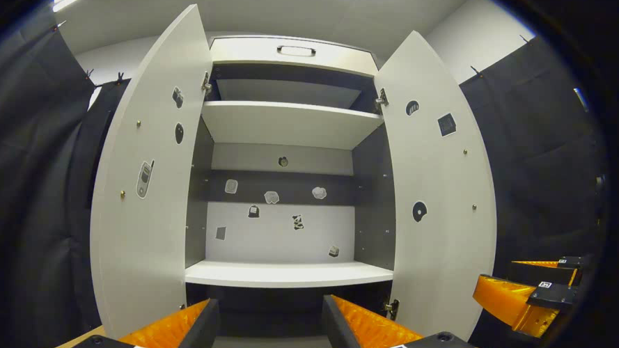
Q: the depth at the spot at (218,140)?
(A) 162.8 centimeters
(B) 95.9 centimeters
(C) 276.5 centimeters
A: (B) 95.9 centimeters
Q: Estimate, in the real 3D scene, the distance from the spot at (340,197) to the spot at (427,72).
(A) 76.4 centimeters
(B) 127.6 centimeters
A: (A) 76.4 centimeters
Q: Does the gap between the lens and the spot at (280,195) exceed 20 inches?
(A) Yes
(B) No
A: (A) Yes
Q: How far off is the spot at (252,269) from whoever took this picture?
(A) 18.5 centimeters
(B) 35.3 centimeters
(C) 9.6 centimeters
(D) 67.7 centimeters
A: (D) 67.7 centimeters
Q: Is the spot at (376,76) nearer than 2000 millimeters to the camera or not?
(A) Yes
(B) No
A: (A) Yes
